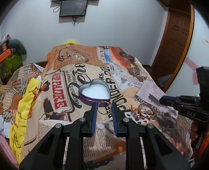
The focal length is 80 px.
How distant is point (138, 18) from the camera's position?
3.597ft

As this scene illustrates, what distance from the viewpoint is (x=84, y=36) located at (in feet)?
3.71

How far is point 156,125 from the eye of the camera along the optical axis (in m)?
0.16

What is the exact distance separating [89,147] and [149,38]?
213.1 cm

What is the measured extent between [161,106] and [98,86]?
26.2 cm

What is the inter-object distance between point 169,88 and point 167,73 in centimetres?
73.8

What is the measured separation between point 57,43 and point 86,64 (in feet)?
3.52

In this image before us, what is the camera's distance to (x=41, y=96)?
0.678 feet

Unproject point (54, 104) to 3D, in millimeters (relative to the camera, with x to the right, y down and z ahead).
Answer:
(-142, 56, 188)

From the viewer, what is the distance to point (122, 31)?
1.24 metres

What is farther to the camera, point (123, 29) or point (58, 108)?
point (123, 29)

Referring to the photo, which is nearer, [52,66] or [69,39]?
[52,66]

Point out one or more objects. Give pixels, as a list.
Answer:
- newsprint-patterned bedspread (91,73)
- wall screen (73,8)
- wooden door (175,43)

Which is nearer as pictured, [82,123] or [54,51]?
[82,123]

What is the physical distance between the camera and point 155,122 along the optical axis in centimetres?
17.4

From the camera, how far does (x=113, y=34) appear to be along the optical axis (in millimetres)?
1244

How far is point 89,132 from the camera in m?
0.07

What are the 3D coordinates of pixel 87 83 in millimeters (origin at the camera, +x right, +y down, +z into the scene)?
(-57, -2, 263)
